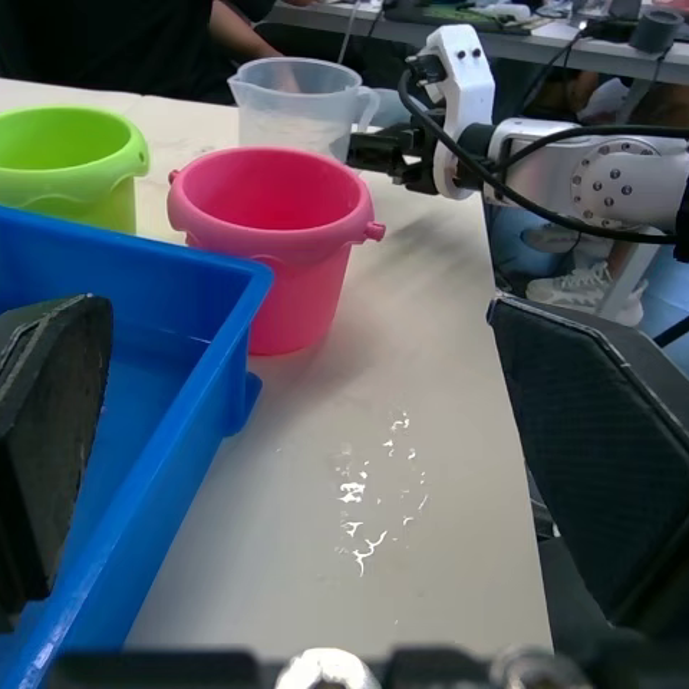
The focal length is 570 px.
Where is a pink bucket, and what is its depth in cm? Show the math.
Position in the image: (289, 208)
Edges: (234, 150), (335, 312)
Span in the image = √((335 - 234)² + (312 - 150)²) = 191 px
Real span ≈ 12.0 cm
Depth = focal length × real span / span in the image = 570 × 12.0 / 191 = 35.8 cm
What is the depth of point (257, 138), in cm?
45.5
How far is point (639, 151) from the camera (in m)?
0.329
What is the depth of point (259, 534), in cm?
25.5
